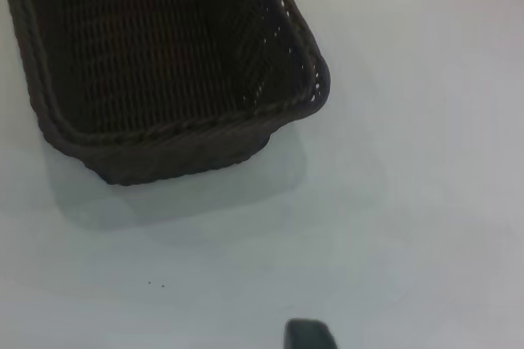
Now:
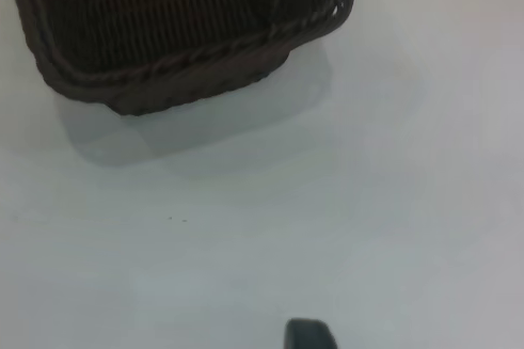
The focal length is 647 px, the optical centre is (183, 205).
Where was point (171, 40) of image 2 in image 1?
[161, 121]
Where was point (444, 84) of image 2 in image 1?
[410, 179]
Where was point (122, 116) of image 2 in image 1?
[110, 185]
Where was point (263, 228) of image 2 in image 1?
[238, 299]
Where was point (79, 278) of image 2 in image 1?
[55, 335]
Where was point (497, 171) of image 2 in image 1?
[460, 260]
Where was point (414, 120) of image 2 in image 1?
[383, 208]
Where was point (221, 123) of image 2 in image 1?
[203, 198]
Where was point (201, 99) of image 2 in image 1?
[185, 175]
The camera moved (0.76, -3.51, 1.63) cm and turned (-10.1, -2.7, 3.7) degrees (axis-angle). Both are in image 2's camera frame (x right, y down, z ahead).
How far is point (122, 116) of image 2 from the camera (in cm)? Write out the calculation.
Match in image 1: (110, 185)
Lens distortion: small
Without the rotation = (110, 185) rotated by (10.1, 2.7, -3.7) degrees = (135, 73)
Shift in y = 73 - 116 = -43 px
Pixels from centre = 73 - 205 = -132 px
Depth = (focal length * move down - pixels from centre * move ahead) / shift = (647 * (-3.51) - (-132) * 1.63) / (-43) = (-2270.97 - (-215.16)) / (-43) = -2055.81 / (-43) = 47.8 cm
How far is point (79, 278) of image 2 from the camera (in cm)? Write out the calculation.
Match in image 1: (55, 335)
Lens distortion: small
Without the rotation = (55, 335) rotated by (10.1, 2.7, -3.7) degrees = (93, 225)
Shift in y = 225 - 278 = -53 px
Pixels from centre = 225 - 205 = 20 px
Depth = (focal length * move down - pixels from centre * move ahead) / shift = (647 * (-3.51) - 20 * 1.63) / (-53) = (-2270.97 - 32.6) / (-53) = -2303.57 / (-53) = 43.5 cm
